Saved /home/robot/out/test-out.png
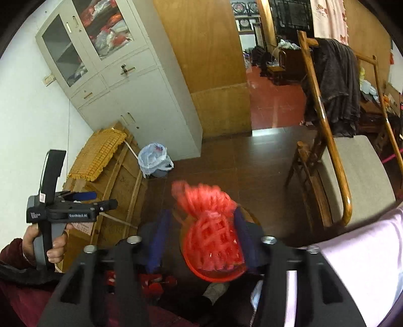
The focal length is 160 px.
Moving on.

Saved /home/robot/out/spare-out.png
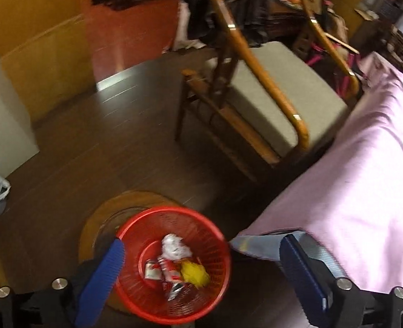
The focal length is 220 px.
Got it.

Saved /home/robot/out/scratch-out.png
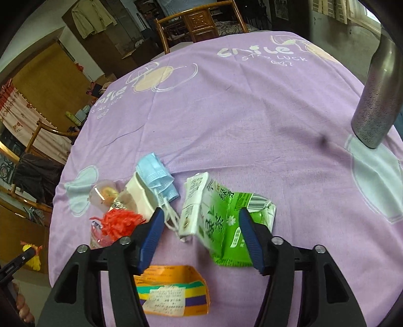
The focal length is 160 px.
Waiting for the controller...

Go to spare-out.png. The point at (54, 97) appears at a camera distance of 116.5 centimetres.
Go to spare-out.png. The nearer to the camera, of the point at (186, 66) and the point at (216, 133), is the point at (216, 133).
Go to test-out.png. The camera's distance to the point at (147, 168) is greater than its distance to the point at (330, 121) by 65.0 centimetres.
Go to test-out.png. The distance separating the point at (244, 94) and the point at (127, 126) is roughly 105.4 centimetres.
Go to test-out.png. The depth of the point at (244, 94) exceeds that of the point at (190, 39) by 40.2 centimetres.
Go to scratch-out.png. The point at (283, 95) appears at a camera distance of 21.8 centimetres.
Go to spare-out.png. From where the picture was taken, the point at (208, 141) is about 114.5 centimetres away.
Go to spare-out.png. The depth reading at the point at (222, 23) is 47.8 centimetres.
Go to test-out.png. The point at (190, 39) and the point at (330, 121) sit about 108.7 centimetres from each other.
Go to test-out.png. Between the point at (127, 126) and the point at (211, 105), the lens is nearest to the point at (127, 126).
